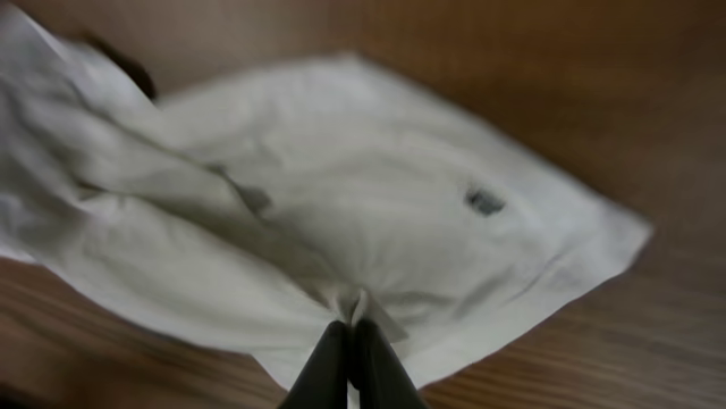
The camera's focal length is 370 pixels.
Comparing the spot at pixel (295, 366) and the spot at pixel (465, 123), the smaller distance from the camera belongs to the spot at pixel (465, 123).
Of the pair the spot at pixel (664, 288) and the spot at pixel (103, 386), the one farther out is the spot at pixel (103, 386).
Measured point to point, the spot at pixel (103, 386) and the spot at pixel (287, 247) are 25.3 cm apart.
